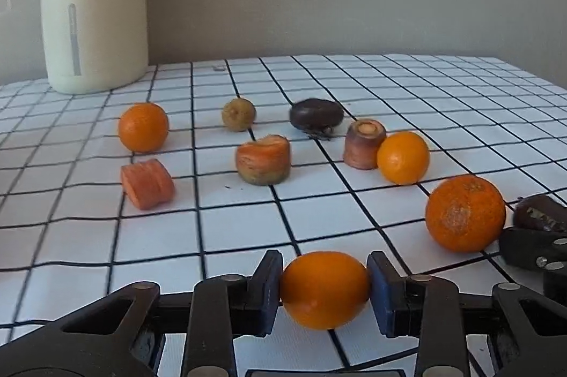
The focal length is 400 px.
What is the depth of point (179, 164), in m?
0.274
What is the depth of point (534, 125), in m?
0.389
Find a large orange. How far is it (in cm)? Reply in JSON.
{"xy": [464, 213], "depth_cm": 18.8}
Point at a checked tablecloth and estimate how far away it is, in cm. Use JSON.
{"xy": [461, 105], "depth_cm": 42.6}
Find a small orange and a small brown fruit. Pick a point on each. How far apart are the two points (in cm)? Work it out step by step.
Small orange: pixel (325, 290), depth ≈ 12.5 cm
Small brown fruit: pixel (238, 114), depth ≈ 31.5 cm
Gap across the image ≈ 10.7 cm
Depth gap = 31.5 - 12.5 = 19.0 cm
Total distance = √(gap across the image² + depth gap²) = √(10.7² + 19.0²) = 21.8 cm
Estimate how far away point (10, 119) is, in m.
0.331
